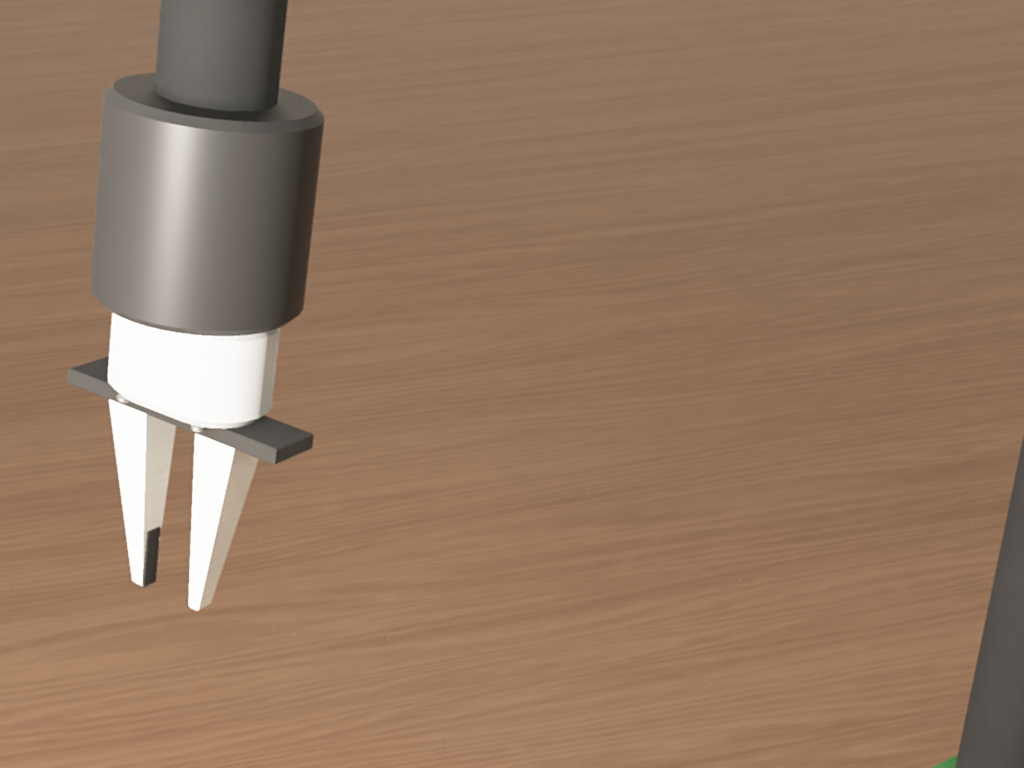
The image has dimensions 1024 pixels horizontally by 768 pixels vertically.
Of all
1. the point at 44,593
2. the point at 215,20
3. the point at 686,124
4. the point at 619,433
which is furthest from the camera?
the point at 686,124

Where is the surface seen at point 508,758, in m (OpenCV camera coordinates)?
(-0.002, 0.211, 1.007)

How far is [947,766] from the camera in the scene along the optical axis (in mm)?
806

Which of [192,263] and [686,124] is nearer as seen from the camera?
[192,263]

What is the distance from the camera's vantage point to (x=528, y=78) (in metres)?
2.118

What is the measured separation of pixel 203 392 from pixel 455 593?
1.854ft

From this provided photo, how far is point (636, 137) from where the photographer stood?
1.929 metres

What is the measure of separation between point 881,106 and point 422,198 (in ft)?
1.878

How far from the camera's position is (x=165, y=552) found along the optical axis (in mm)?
1203

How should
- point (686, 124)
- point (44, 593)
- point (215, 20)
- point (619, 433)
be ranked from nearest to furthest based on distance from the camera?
1. point (215, 20)
2. point (44, 593)
3. point (619, 433)
4. point (686, 124)

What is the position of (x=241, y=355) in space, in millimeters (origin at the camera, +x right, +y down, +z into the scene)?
(-92, -10, 608)

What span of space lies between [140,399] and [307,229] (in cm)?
8.5

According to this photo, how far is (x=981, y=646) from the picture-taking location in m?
0.752

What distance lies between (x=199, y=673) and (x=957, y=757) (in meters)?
0.489

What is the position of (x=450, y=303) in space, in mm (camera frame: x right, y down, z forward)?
(-54, -70, 1554)

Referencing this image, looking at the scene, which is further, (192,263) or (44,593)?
(44,593)

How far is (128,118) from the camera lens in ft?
1.884

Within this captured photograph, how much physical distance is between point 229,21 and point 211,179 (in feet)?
0.167

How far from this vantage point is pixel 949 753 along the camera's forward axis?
1007 mm

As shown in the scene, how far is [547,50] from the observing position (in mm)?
2218

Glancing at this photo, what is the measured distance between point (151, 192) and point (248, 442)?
0.308ft

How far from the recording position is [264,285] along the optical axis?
596 millimetres
